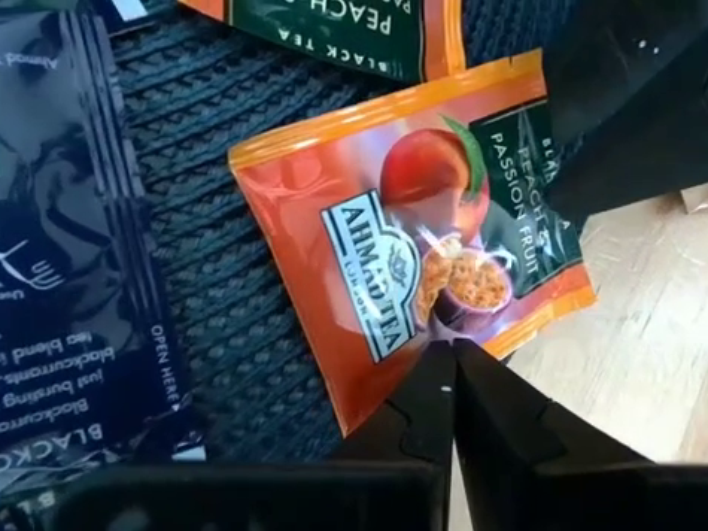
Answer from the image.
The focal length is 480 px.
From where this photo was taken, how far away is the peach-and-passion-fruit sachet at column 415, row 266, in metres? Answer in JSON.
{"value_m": 0.09}
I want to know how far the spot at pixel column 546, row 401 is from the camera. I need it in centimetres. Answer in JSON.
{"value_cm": 7}
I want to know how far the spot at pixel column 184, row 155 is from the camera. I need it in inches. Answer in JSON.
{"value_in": 3}
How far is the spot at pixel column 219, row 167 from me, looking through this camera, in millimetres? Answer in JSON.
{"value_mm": 81}
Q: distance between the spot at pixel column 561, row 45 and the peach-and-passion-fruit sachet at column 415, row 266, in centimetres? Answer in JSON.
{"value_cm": 6}
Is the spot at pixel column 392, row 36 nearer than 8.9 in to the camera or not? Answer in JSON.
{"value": true}
